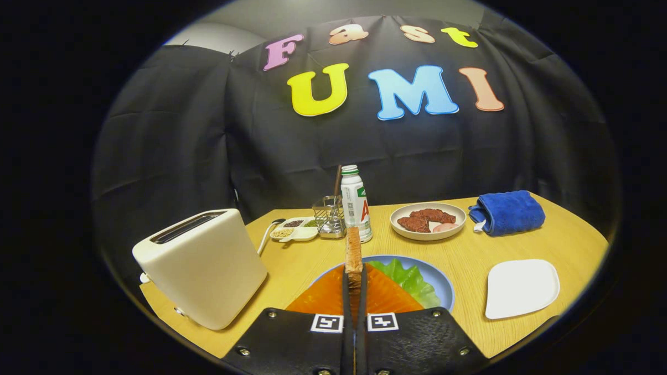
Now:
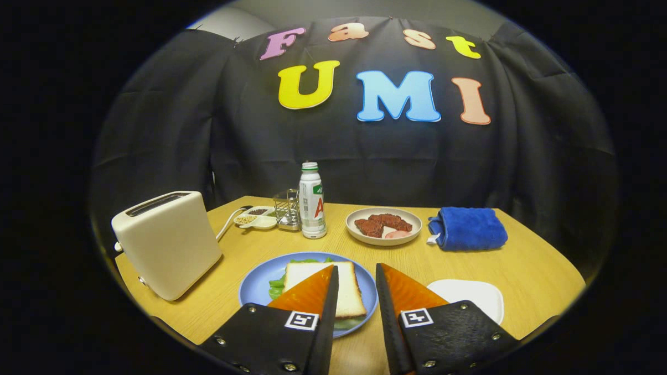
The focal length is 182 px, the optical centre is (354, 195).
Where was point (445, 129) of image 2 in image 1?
[464, 119]
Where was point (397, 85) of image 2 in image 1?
[410, 81]
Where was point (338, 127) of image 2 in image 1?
[360, 129]
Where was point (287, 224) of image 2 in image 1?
[330, 232]
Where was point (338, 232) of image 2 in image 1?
[384, 233]
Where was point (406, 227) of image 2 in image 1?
[450, 219]
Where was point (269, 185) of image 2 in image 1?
[298, 195]
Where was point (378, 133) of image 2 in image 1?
[401, 130]
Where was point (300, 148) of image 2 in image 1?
[324, 155]
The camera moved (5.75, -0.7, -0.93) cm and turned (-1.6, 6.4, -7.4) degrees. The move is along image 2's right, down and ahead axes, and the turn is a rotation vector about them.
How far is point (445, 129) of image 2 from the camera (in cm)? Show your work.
Match in image 1: (464, 119)
Lens distortion: too large to triangulate
Depth by eye ≈ 64.8 cm
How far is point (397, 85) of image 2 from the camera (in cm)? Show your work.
Match in image 1: (410, 81)
Lens distortion: too large to triangulate
Depth by eye ≈ 63.3 cm
